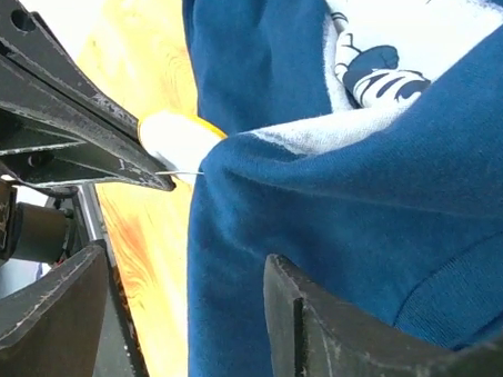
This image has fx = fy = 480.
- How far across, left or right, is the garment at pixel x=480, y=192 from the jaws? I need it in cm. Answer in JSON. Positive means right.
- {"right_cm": 7.7}
